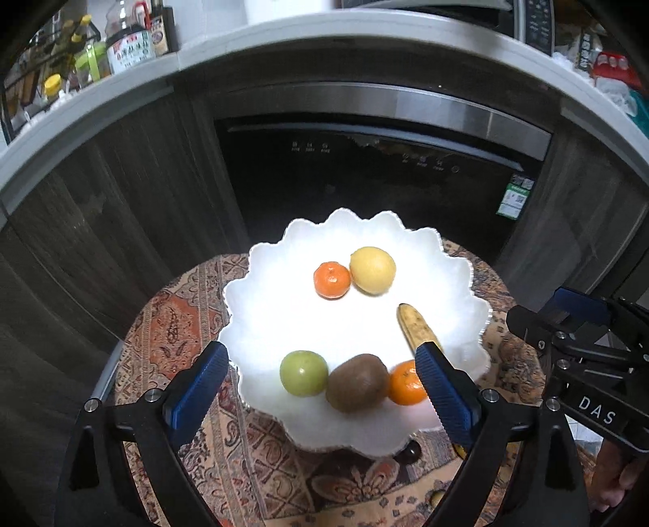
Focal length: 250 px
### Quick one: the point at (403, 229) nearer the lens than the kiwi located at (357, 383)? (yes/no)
no

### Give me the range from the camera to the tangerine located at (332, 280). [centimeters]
30.0

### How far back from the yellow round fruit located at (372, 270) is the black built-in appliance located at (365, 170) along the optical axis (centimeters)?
11.1

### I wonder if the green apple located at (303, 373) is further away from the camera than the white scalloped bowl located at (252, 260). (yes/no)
no

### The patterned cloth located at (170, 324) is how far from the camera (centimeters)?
31.4

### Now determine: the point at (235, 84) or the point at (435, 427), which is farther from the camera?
point at (235, 84)

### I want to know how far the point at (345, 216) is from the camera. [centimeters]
32.8

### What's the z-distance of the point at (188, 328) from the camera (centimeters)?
31.0

